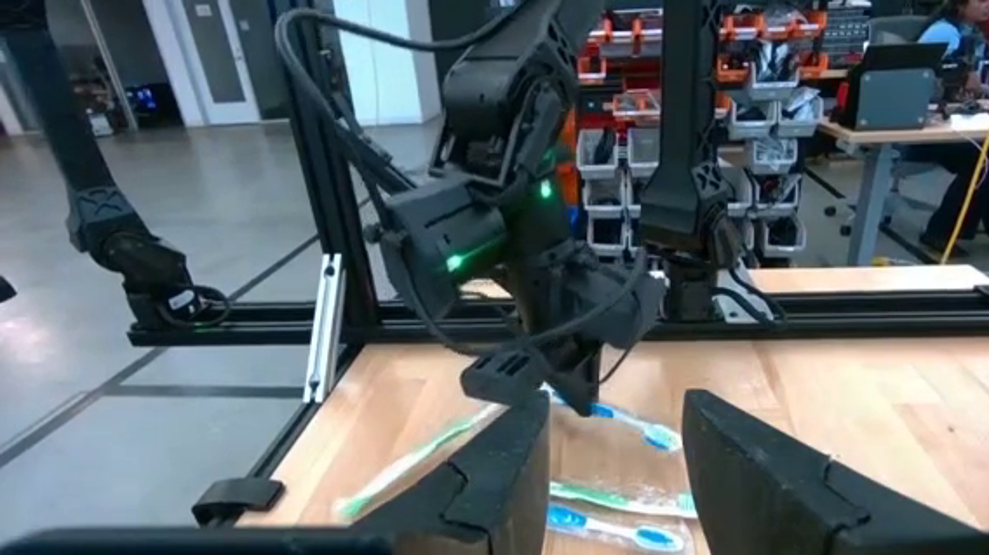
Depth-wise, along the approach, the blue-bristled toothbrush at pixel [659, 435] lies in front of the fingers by 0.300 m.
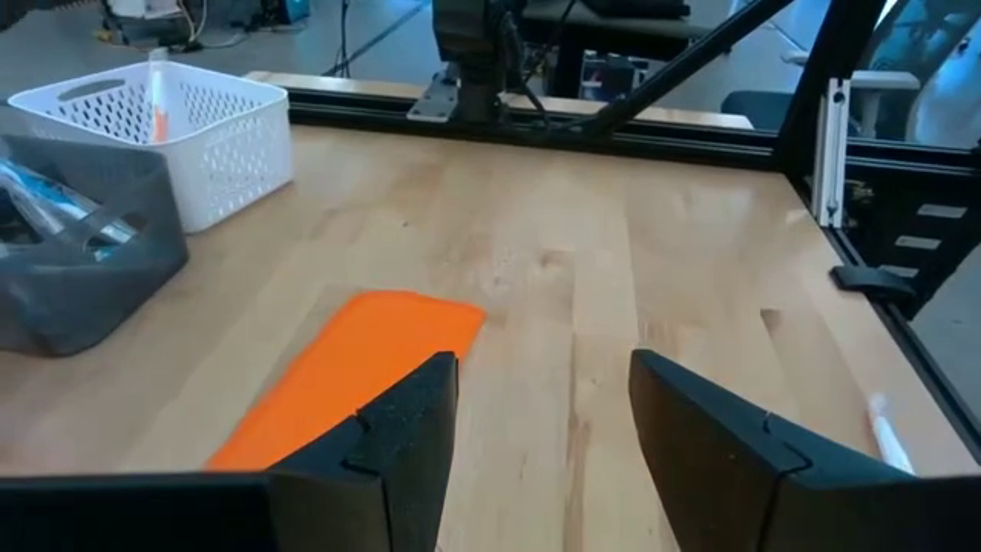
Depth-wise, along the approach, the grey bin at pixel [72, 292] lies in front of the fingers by 0.178 m.
